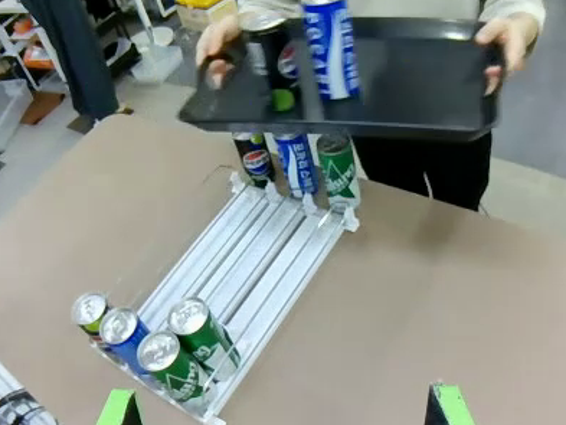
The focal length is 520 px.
* **the spot at pixel (x=340, y=419) ↔ the spot at pixel (x=424, y=399) distance (cm):** 10.6
* **shallower of the spot at pixel (x=300, y=391) and the spot at pixel (x=228, y=257):** spot at pixel (x=300, y=391)
* **lens-to-spot at pixel (x=187, y=186) distance (cm):** 95.9
* **the spot at pixel (x=340, y=419)-the spot at pixel (x=556, y=49) closer to camera:** spot at pixel (x=340, y=419)
* **deeper object, the spot at pixel (x=360, y=18) vs the spot at pixel (x=424, y=399):** spot at pixel (x=360, y=18)
